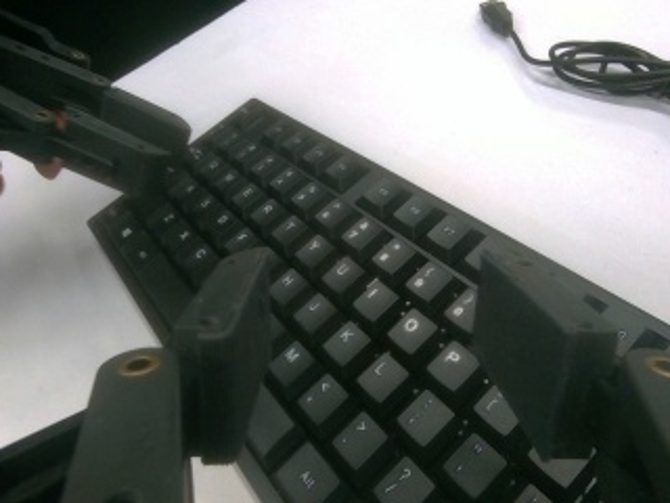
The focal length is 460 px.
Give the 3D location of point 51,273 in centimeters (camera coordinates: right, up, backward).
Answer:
(-16.6, -1.3, -26.4)

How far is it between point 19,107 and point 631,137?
0.263 m

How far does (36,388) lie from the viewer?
214 mm

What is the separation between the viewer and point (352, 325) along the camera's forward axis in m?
0.167

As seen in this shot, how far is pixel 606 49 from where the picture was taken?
24.4 cm

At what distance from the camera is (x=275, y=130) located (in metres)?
0.256

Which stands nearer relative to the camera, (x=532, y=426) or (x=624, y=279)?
(x=532, y=426)

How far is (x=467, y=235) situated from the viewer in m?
0.178

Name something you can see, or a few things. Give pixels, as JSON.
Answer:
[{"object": "coiled USB cable", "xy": [666, 72]}]

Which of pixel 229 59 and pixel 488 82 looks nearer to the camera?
pixel 488 82

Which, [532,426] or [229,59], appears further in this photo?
[229,59]

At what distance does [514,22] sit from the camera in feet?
0.999

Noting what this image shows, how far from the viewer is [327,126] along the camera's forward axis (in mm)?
285

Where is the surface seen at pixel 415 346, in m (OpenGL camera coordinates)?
(0.027, -0.032, -0.155)

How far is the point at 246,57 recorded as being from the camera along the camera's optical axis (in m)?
0.372

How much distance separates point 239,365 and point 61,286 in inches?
8.95

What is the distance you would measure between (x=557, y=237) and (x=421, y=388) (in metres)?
0.095

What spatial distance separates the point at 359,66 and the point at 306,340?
0.223 m
